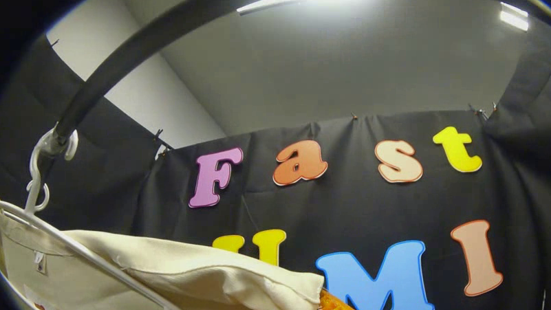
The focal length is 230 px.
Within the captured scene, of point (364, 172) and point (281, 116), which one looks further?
point (281, 116)

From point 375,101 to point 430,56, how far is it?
0.91m

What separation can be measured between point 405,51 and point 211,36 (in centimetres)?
193.8

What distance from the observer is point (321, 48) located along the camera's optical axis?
1924 millimetres

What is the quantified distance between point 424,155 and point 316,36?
1719 millimetres

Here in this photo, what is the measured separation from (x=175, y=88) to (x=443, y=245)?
2.73m

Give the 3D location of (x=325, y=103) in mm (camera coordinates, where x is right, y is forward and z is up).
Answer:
(551, 2431, 687)

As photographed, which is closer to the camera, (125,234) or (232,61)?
(125,234)

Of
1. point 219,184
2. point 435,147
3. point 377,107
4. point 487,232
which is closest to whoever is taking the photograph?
point 487,232

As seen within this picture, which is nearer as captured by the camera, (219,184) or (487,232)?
(487,232)

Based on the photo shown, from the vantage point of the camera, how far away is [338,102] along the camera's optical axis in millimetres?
2399

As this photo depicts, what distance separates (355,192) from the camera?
72.7 centimetres

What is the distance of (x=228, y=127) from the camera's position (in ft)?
9.71

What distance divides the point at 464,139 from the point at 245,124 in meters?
2.52

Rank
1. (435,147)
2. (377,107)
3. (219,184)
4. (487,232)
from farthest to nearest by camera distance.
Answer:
(377,107)
(219,184)
(435,147)
(487,232)

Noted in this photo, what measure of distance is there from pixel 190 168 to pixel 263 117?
174.9 centimetres

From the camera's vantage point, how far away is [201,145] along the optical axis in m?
1.24

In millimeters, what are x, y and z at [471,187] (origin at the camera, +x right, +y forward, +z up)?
(691, 547, -97)

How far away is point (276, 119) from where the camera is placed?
273.1 centimetres

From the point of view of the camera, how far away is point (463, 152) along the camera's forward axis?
0.66 m

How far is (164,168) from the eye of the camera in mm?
1158

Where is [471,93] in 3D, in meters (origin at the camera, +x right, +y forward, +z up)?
(2.241, 1.768, 1.013)

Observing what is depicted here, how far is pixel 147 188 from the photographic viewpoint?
41.36 inches
